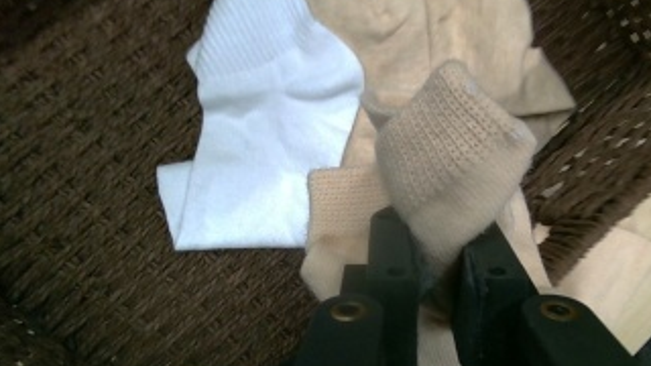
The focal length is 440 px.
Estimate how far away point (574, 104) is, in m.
0.264
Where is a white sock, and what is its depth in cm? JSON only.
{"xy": [277, 68], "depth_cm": 23.3}
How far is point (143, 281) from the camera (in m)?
0.241
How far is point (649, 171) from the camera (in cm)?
18.7
